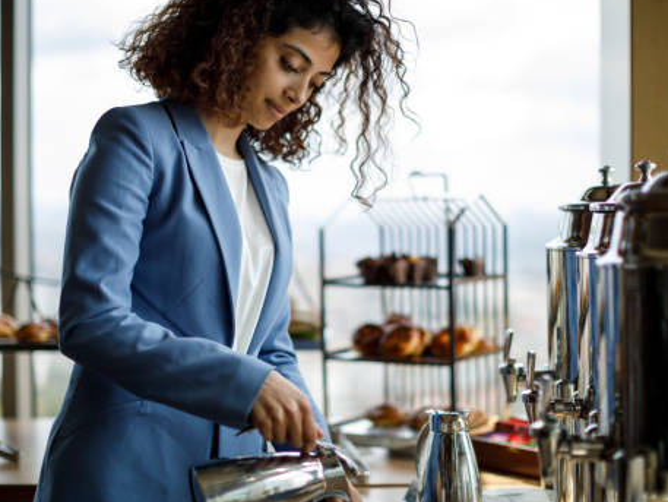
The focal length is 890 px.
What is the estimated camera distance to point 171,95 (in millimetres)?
1498

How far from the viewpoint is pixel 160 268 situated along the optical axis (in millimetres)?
1309

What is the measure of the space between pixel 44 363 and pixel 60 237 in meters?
0.53

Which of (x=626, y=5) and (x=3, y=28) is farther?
(x=3, y=28)

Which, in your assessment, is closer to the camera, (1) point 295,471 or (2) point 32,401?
(1) point 295,471

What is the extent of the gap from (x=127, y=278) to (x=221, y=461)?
0.99 ft

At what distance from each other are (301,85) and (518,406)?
2.78 m

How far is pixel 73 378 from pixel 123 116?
1.32 ft

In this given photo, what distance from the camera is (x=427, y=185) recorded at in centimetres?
385

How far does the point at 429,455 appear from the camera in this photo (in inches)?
55.3

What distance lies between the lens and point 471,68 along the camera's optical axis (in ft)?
11.1

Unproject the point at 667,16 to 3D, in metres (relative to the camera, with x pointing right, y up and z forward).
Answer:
(0.99, 0.69, 2.66)

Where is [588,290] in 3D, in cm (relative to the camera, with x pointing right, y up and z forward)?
(37, -6, 128)

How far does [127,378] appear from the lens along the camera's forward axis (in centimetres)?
115

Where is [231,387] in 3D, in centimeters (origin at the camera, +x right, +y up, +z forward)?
(-13, -17, 112)

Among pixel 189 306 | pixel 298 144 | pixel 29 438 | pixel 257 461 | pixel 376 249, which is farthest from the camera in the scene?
pixel 376 249

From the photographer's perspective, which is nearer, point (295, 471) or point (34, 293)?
point (295, 471)

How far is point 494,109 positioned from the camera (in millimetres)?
3398

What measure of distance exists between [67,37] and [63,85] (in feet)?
0.66

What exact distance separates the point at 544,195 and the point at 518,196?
11 centimetres

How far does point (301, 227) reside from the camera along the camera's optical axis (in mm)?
3519

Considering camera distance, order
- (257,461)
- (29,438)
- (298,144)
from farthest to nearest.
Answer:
(29,438) > (298,144) > (257,461)

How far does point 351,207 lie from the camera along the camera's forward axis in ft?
10.0
